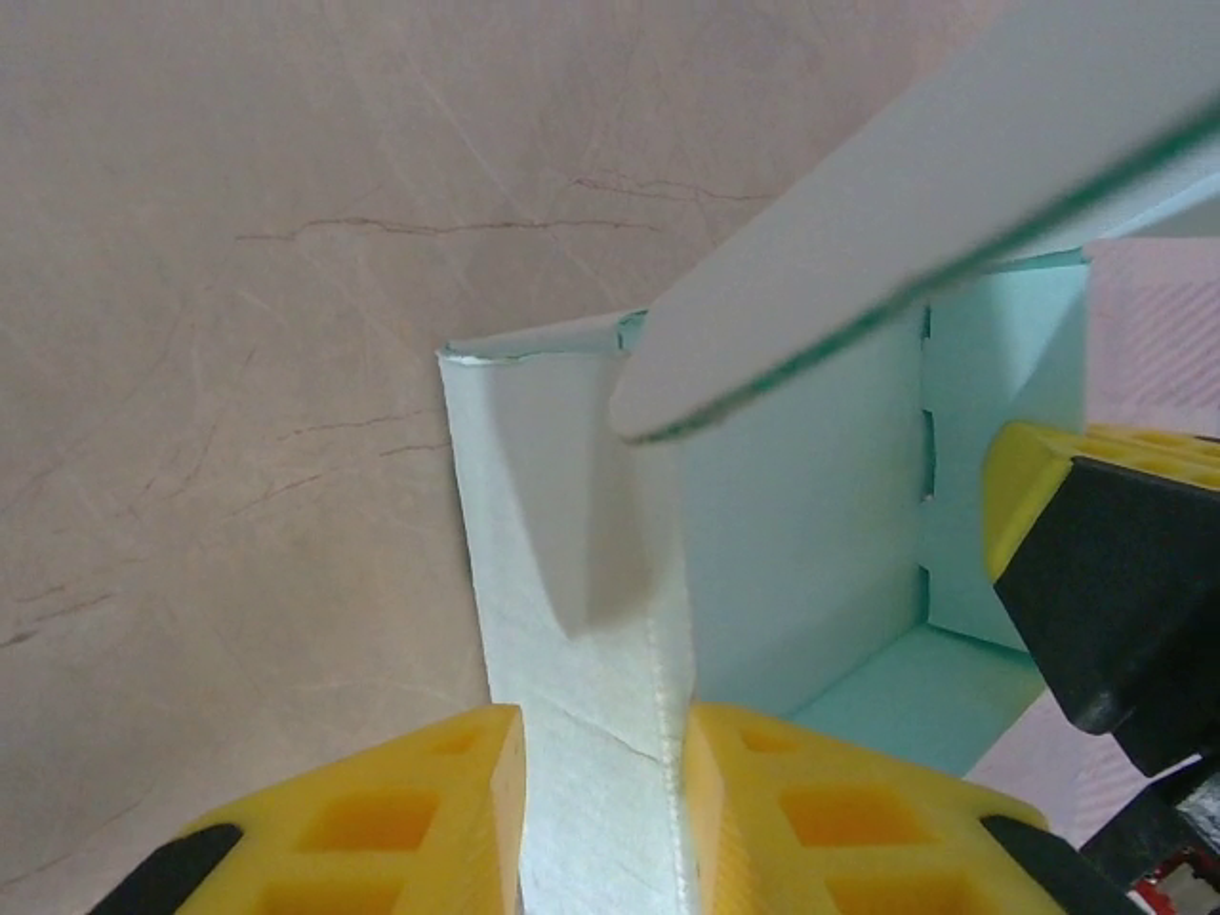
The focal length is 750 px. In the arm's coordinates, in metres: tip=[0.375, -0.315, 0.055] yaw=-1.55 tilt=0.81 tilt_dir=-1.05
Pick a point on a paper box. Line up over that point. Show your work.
Paper box: at (572, 572)
Going straight down, the gripper lands at: (454, 667)
Gap right in the image ≈ 0.004 m
Gap up in the image ≈ 0.019 m
Image right, in the arm's axes = (cos(yaw), sin(yaw)) = (cos(-1.55), sin(-1.55)) = (0.021, -1.000)
Image up, in the arm's axes = (-sin(yaw), cos(yaw)) = (1.000, 0.021)
Move = gap right · image right + gap up · image up = 0.004 · (0.021, -1.000) + 0.019 · (1.000, 0.021) = (0.019, -0.004) m
Goal = tip + move = (0.375, -0.315) + (0.019, -0.004) = (0.394, -0.319) m
Length of the move = √(0.019² + (-0.004)²) = 0.019 m
Lined up before moving (within 0.02 m)? 0.019 < 0.02, so yes
